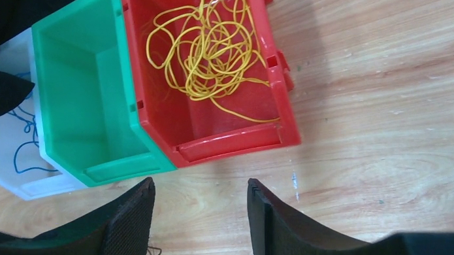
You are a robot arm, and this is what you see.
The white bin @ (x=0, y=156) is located 32.5 centimeters from the end effector's fingertips.
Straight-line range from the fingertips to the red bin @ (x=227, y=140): 10.0 centimeters.
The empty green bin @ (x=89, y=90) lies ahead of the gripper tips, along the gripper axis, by 19.3 centimeters.
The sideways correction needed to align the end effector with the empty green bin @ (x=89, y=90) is 14.5 centimeters to the left.
